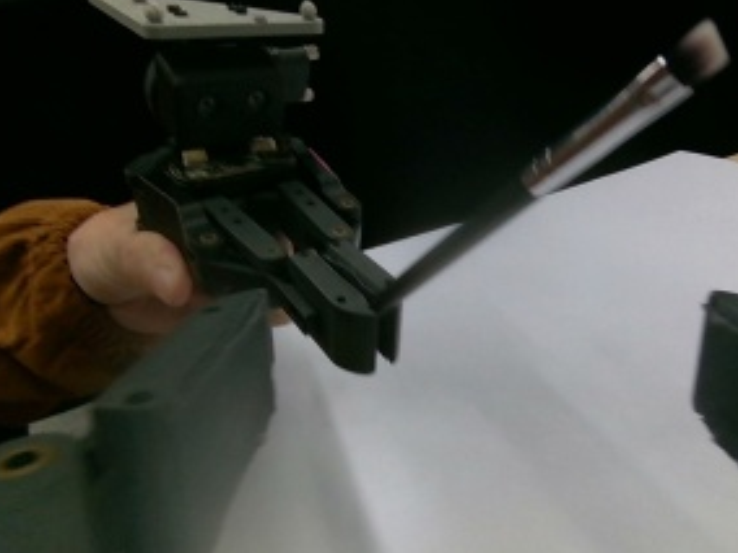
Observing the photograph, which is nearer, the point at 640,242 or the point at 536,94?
the point at 640,242

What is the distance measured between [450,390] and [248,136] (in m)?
0.168

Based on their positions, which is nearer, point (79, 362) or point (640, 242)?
point (79, 362)

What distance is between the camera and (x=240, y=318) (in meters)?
0.093

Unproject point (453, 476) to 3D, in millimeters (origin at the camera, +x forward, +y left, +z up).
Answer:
(253, -39, -91)

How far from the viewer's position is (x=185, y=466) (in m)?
0.072

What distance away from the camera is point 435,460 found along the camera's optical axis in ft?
0.870

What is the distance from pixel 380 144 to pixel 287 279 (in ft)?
2.876

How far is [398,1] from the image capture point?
0.948 m

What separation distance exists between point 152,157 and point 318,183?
69 millimetres

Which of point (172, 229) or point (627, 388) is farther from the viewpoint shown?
point (627, 388)

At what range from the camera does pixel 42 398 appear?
312 millimetres

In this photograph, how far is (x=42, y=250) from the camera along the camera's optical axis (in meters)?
0.289

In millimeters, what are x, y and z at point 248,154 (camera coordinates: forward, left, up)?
(235, 48, 49)

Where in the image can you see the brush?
(559, 151)

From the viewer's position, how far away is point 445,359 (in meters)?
0.335

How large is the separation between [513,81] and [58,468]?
1057 mm

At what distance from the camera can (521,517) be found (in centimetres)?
22.3
